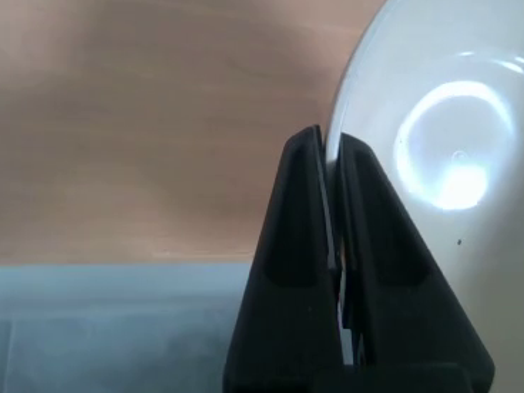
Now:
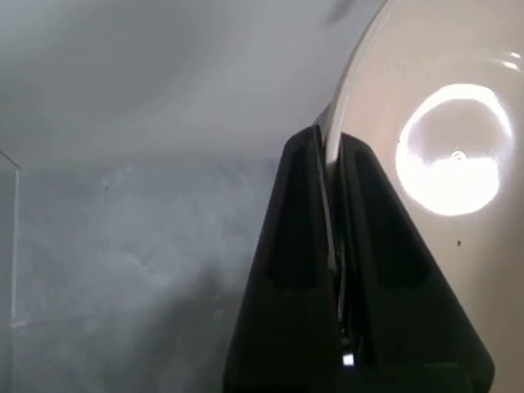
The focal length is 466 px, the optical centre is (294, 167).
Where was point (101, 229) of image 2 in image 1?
[84, 361]
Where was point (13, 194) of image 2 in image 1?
[8, 328]
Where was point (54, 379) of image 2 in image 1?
out of view
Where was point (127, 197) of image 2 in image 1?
[109, 331]
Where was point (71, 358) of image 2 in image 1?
out of view
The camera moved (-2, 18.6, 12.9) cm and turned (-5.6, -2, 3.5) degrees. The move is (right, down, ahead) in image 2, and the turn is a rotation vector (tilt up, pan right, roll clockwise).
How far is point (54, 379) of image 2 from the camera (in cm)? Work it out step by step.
Match in image 1: out of view, so can't triangulate
Depth by eye ≈ 66.5 cm
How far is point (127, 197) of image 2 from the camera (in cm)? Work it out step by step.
Match in image 1: (109, 331)
Lens distortion: small
Corrected for the turn = (109, 331) rotated by (5.6, 2, -3.5) degrees = (141, 290)
Parallax in y = 290 - 197 = 93 px
Pixels from centre = 290 - 167 = 123 px
Depth = (focal length × move down - pixels from centre × move ahead) / parallax = (466 × 18.6 - 123 × 12.9) / 93 = (8667.6 - 1586.7) / 93 = 7080.9 / 93 = 76.1 cm
